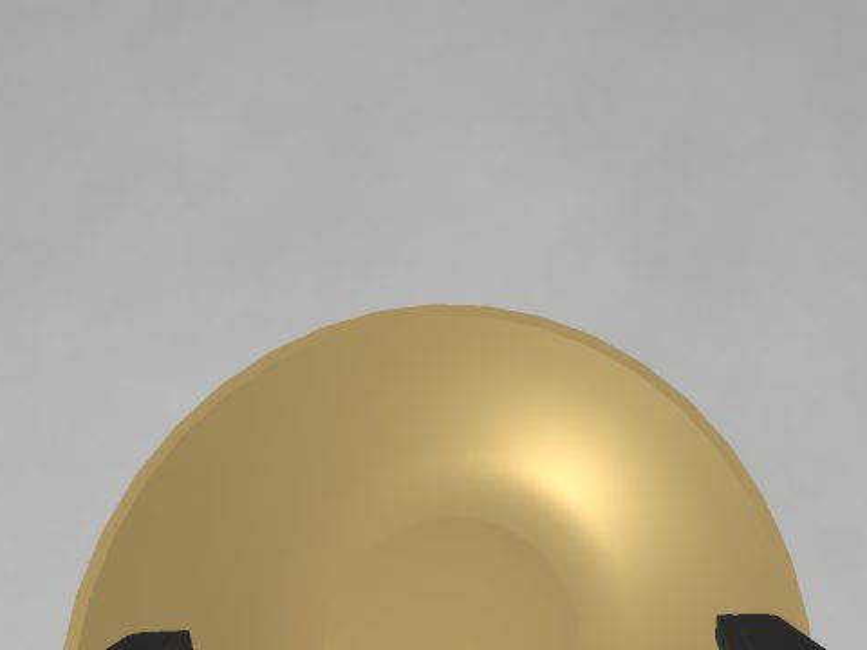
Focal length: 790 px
[INFO] the bowl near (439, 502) lateral position vs fingertips: 1.0 centimetres left
[INFO] range to point (550, 334) from gripper tips: 9.1 centimetres
[INFO] sensor-to-bowl distance: 21.9 centimetres
[INFO] gripper-frame in-plane fingertip move to point (748, 185): 8.9 centimetres right, 3.5 centimetres up
